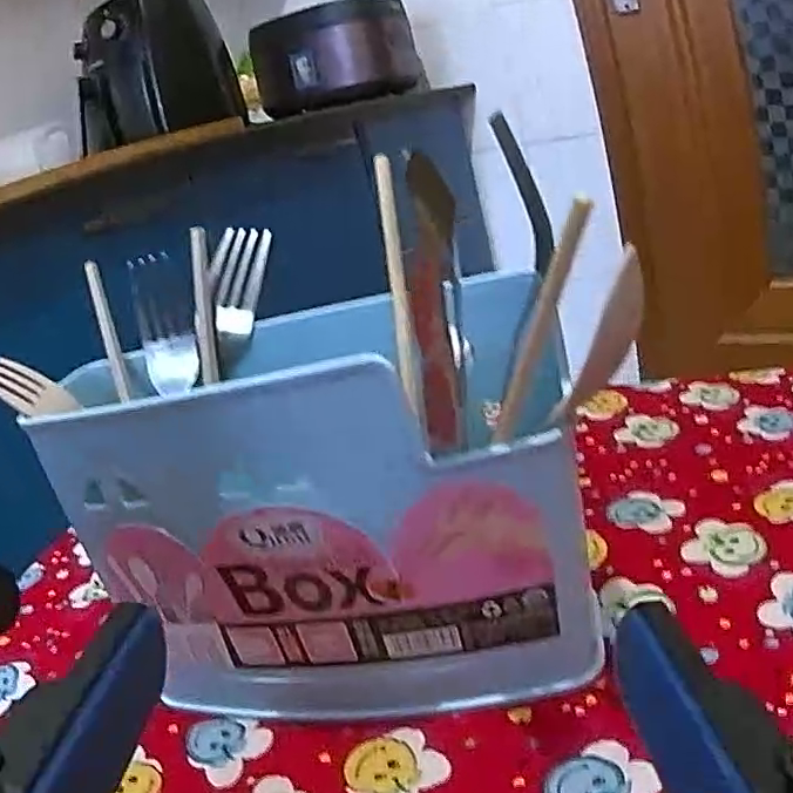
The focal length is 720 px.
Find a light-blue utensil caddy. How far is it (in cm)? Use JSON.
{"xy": [381, 574], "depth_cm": 23.2}
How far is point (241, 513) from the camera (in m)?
0.225
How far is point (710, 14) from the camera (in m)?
1.054
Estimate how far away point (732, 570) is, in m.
0.279
